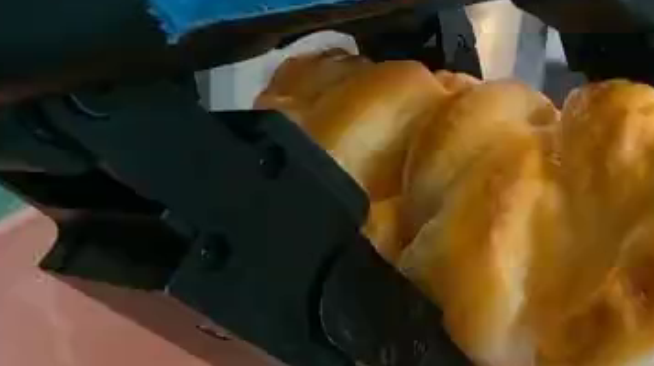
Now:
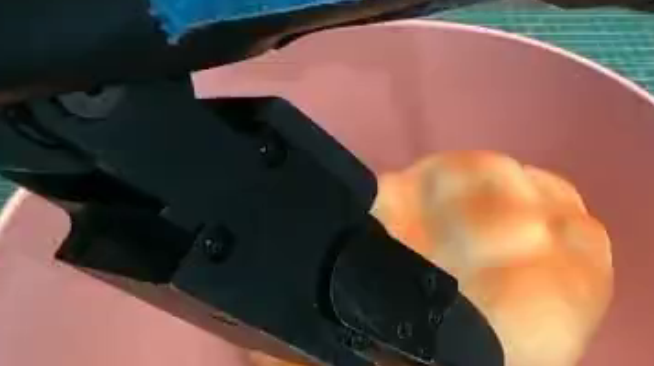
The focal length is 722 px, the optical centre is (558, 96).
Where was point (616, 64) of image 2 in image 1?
hidden
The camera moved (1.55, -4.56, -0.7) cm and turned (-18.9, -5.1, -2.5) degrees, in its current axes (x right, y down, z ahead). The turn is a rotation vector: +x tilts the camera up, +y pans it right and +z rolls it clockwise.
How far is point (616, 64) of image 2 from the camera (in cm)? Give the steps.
In image 1: hidden, so can't triangulate
Depth by eye: about 42.0 cm
